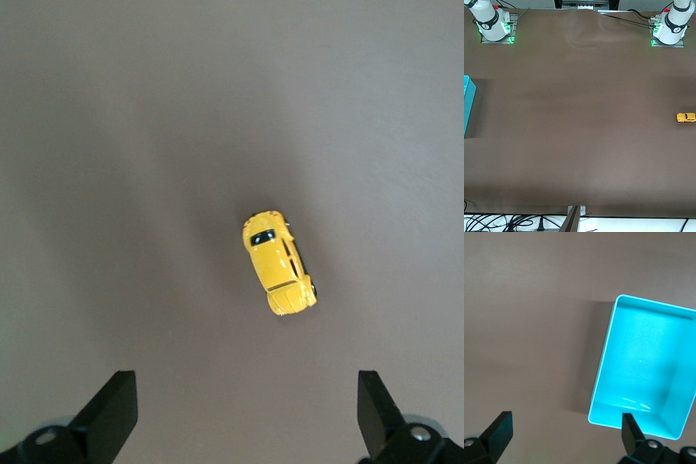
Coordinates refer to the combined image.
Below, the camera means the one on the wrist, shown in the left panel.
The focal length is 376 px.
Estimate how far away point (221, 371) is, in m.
0.422
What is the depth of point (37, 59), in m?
0.381
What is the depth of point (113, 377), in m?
0.143
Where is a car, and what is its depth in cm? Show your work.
Pixel: (278, 263)
Edge pixels: (257, 213), (298, 311)
Size in pixels = √((298 − 257)² + (311 − 213)²) = 106 px
Real size ≈ 10.5 cm
Distance from the camera = focal length × real size / size in pixels = 376 × 10.5 / 106 = 37.2 cm
